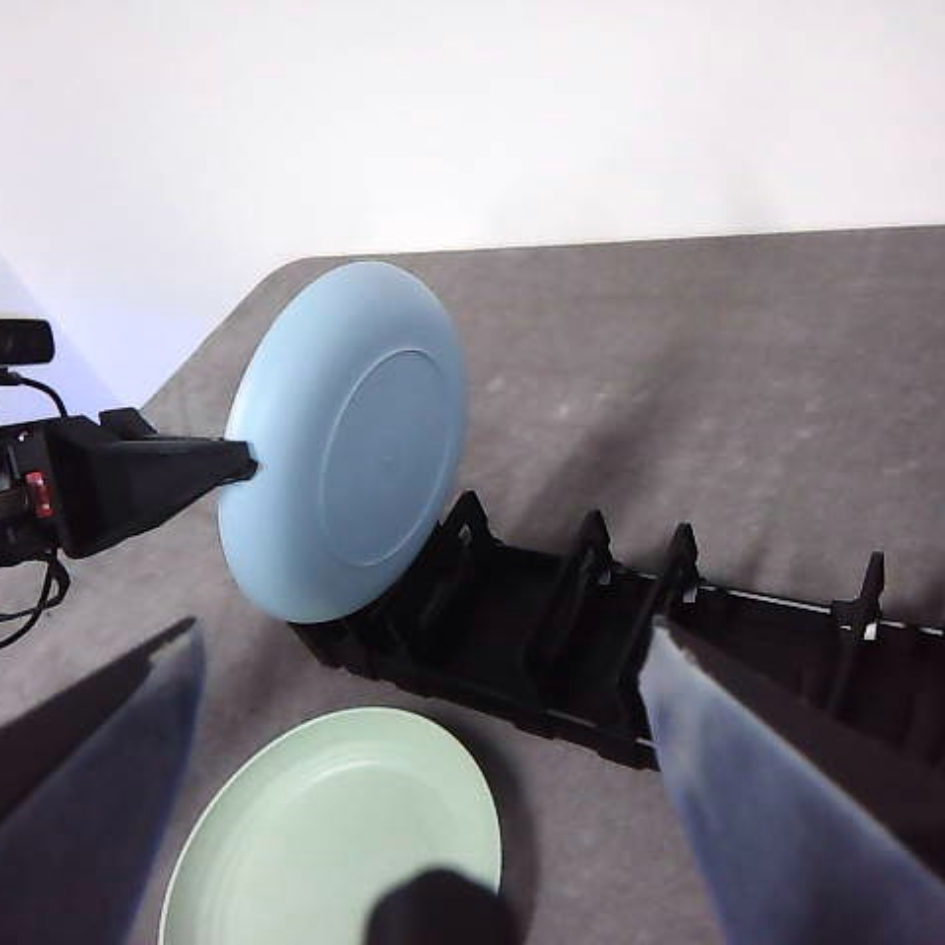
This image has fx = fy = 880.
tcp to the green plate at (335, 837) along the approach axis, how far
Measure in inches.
About 11 inches

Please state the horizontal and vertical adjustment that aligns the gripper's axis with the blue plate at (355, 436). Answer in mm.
34 millimetres left, 69 millimetres down

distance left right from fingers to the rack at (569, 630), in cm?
9 centimetres right

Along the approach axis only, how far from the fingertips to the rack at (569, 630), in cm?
About 34 centimetres

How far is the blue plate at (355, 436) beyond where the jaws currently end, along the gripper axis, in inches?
About 12 inches

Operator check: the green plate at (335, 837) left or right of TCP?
Left

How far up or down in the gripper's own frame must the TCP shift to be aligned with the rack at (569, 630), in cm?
21 centimetres down

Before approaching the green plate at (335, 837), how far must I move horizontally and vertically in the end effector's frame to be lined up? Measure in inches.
2 inches left, 12 inches down

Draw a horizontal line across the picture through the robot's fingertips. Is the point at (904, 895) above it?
No

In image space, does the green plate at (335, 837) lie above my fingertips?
No

